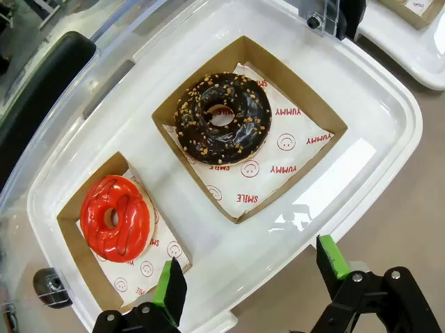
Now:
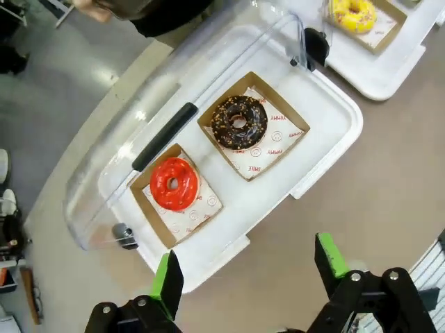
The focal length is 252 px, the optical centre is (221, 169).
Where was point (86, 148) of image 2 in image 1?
hidden
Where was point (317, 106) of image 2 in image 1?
[352, 94]
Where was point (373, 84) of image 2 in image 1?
[426, 67]
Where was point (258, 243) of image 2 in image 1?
[250, 317]
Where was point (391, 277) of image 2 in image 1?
on the gripper
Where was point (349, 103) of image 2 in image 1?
[401, 91]
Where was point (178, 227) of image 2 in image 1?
[125, 284]
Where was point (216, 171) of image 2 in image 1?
[182, 200]
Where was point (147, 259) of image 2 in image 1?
[84, 322]
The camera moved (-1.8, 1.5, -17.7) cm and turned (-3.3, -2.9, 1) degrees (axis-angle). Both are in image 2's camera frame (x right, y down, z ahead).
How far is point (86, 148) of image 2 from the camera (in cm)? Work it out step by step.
Match in image 1: hidden, so can't triangulate
Depth: about 163.9 cm
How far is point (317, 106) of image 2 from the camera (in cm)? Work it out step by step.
Match in image 1: (352, 94)
Lens distortion: too large to triangulate
Depth: about 38.6 cm
